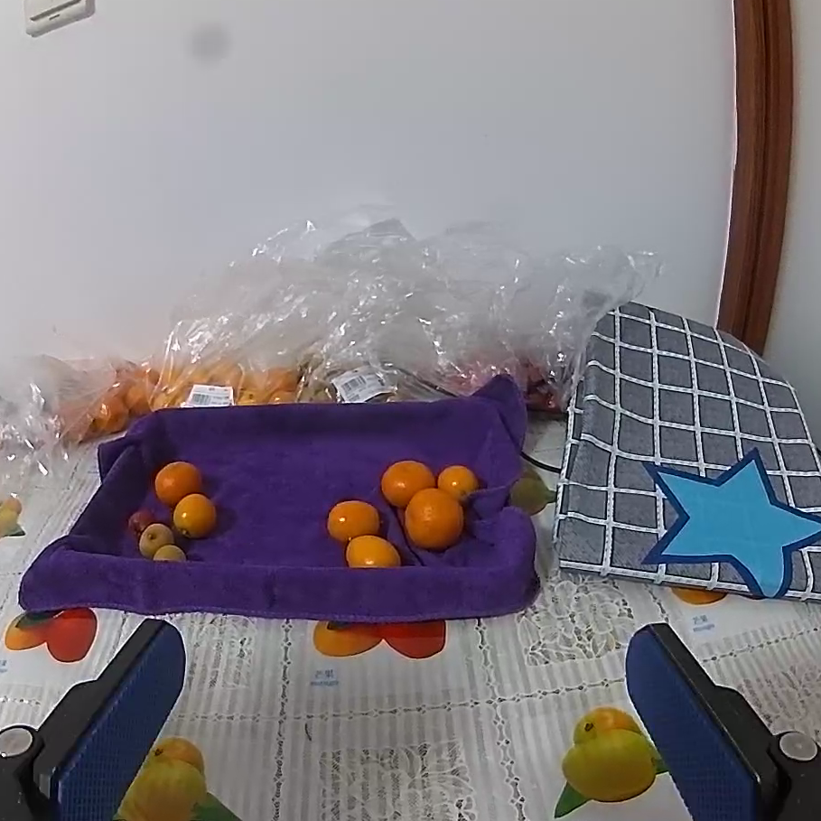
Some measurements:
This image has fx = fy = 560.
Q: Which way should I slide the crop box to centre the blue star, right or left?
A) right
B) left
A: A
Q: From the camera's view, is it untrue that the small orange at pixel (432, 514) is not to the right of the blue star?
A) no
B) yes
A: A
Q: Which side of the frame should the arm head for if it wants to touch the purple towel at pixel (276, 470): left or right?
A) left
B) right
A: A
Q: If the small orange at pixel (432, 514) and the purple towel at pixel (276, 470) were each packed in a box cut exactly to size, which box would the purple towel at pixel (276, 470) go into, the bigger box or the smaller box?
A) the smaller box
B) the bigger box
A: B
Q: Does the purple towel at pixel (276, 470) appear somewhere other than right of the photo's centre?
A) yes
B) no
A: A
